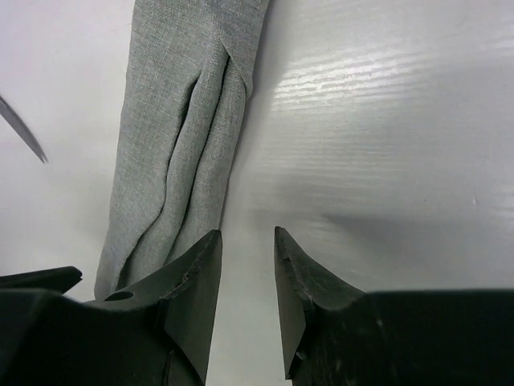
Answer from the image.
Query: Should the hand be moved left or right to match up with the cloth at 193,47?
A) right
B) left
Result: B
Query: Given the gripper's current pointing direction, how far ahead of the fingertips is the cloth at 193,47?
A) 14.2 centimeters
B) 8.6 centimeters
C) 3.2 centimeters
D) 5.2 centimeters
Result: B
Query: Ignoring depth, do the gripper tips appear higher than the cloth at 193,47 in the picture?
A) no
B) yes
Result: A
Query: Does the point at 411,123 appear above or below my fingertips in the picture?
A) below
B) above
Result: B
